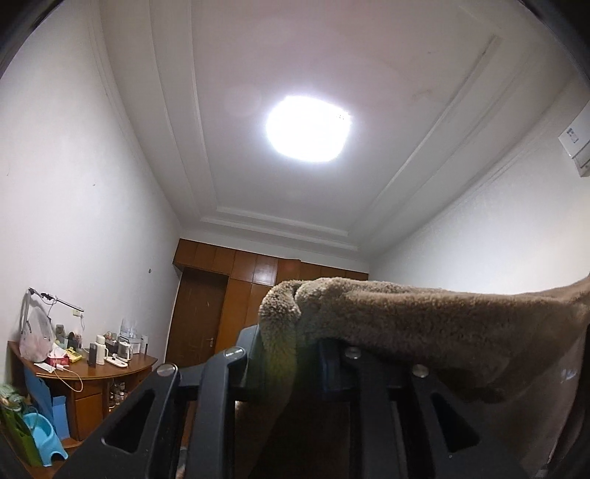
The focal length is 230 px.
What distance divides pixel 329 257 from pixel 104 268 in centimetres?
342.6

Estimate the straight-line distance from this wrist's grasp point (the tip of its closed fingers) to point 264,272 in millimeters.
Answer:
3652

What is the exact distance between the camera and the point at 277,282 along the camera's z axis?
3702mm

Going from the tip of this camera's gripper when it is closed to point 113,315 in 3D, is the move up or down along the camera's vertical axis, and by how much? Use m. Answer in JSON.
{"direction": "down", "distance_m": 0.709}

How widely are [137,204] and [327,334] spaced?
2.854m

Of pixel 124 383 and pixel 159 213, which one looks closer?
pixel 124 383

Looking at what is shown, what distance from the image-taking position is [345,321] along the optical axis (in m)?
0.079

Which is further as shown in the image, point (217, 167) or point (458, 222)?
point (217, 167)

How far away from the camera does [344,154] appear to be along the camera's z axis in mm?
1972

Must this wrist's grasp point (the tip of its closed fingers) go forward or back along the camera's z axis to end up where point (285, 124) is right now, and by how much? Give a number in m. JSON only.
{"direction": "forward", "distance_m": 1.581}

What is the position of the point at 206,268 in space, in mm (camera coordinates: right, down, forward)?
(-1427, 308, 3617)

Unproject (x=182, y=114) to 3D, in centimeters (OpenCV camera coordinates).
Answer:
(-99.9, -124.7, 162.7)

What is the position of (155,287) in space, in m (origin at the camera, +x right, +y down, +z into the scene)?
(-2.082, 0.582, 2.985)

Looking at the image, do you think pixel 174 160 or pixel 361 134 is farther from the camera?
pixel 174 160

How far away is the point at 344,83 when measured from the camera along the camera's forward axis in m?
1.271

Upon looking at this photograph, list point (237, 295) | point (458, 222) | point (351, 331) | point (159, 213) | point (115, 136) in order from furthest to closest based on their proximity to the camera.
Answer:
point (237, 295) > point (159, 213) > point (458, 222) > point (115, 136) > point (351, 331)

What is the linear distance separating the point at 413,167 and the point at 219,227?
2.974 metres

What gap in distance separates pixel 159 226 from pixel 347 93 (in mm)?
2902

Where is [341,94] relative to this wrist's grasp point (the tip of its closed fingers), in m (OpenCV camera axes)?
(0.383, -1.209, 1.249)

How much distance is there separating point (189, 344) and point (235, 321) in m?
1.133

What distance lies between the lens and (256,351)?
80 millimetres

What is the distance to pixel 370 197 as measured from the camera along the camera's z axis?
8.170 feet

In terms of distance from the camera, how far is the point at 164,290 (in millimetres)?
3317

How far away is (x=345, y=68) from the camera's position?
1.157 metres

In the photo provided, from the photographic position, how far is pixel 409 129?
1513mm

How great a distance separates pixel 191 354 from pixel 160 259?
1794 mm

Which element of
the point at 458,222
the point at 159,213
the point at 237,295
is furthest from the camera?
the point at 237,295
